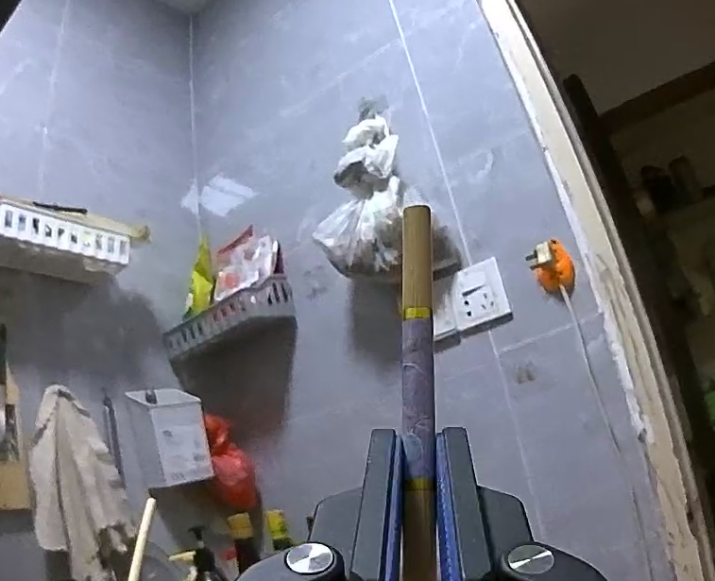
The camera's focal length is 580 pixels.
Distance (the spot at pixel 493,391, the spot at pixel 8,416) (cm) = 72.9
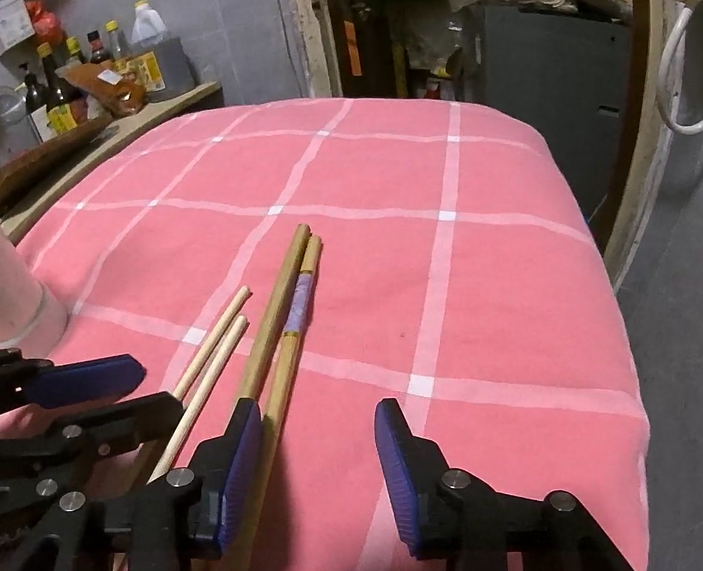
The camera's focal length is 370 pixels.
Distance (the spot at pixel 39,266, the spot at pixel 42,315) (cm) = 10.5
